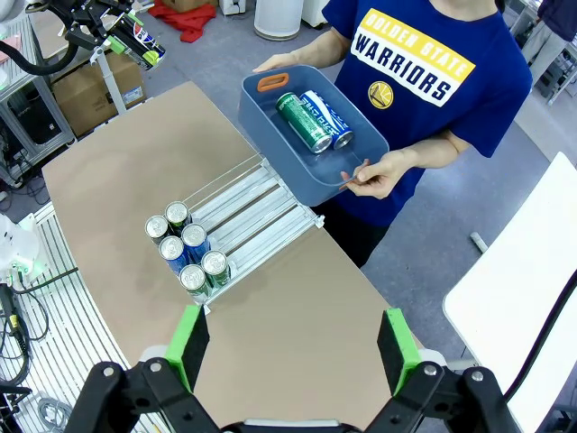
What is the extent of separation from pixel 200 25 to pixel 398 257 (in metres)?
2.527

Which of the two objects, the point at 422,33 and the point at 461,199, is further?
the point at 461,199

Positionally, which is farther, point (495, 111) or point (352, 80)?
point (352, 80)

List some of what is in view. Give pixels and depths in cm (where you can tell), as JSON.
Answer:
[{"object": "blue can", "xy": [325, 114], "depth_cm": 65.9}, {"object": "green can", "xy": [303, 124]}]

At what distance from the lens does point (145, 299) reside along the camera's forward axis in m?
0.775

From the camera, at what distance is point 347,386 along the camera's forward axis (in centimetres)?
66.8

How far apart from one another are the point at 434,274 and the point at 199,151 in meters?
1.393

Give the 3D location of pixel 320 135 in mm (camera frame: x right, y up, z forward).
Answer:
(83, 181, 641)

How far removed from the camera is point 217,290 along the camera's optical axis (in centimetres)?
76.0

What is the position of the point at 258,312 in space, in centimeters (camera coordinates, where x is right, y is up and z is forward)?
(-4.9, -20.3, 75.2)

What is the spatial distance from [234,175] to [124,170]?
1.152 ft

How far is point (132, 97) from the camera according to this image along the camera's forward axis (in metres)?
2.149

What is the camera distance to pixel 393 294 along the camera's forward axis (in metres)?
1.632

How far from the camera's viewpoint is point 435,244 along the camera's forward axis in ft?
5.683

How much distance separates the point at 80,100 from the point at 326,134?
206.0 cm

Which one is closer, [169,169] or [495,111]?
[495,111]

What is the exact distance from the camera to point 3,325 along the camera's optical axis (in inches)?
29.61

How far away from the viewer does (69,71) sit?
194.7cm
